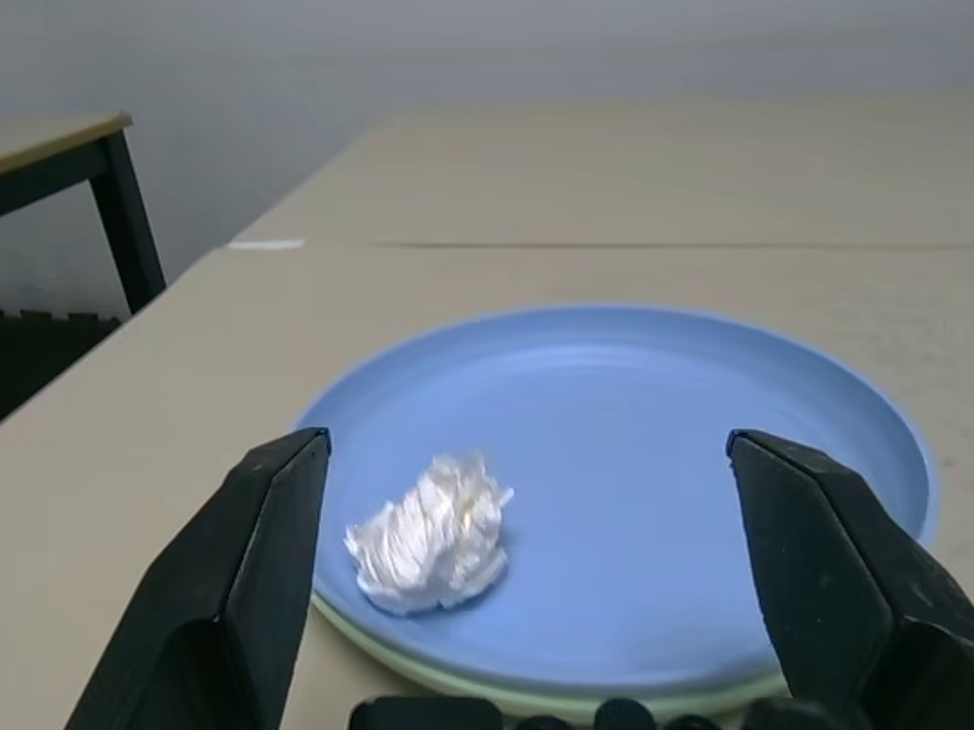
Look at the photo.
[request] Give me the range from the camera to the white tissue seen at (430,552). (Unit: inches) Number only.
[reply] 7.0
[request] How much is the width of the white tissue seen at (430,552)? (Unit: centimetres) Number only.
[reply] 3.1
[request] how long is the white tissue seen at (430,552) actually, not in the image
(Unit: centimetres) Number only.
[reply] 4.4
